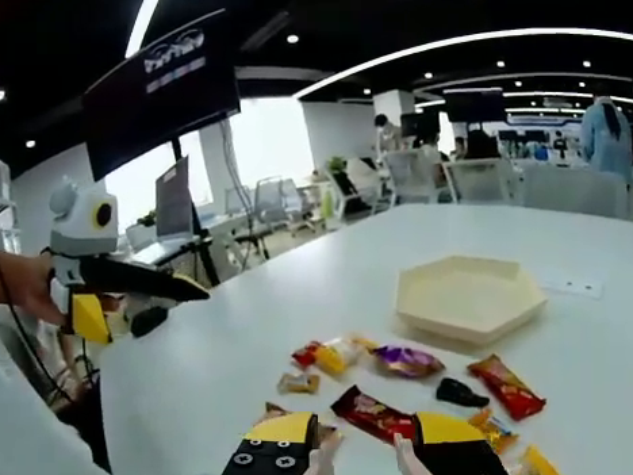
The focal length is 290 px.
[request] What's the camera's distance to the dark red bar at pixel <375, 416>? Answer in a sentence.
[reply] The camera is separated from the dark red bar at pixel <375, 416> by 20.0 cm.
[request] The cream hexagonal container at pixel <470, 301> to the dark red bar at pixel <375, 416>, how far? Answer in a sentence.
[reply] From the cream hexagonal container at pixel <470, 301> to the dark red bar at pixel <375, 416> it is 22.8 cm.
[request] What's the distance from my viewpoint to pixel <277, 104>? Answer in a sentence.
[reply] From the lens, pixel <277, 104> is about 523.6 cm away.
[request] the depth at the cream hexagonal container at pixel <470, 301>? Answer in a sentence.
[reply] In camera coordinates, the cream hexagonal container at pixel <470, 301> has a depth of 34.5 cm.
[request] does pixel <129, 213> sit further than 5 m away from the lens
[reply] No
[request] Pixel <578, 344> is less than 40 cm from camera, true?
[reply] Yes
